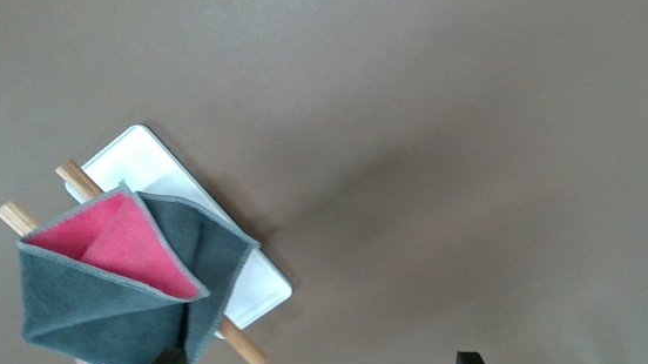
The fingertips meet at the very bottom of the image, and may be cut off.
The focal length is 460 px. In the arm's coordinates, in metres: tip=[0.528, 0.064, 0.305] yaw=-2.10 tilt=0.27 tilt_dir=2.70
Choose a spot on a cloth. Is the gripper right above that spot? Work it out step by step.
Cloth: at (130, 276)
Going straight down, the gripper lands at: (333, 139)
Error right in the picture ≈ -0.151 m
Error up in the picture ≈ -0.061 m
Picture right, in the arm's axes = (cos(yaw), sin(yaw)) = (cos(-2.10), sin(-2.10)) = (-0.505, -0.863)
Picture up, in the arm's axes = (-sin(yaw), cos(yaw)) = (0.863, -0.505)
Move = error right × picture right + error up × picture up = -0.151 × (-0.505, -0.863) + (-0.061) × (0.863, -0.505) = (0.024, 0.161) m
New position = tip + move = (0.528, 0.064) + (0.024, 0.161) = (0.552, 0.225) m
Length of the move = √(0.024² + 0.161²) = 0.163 m
Lined up (within 0.02 m)? 0.163 ≥ 0.02, so no
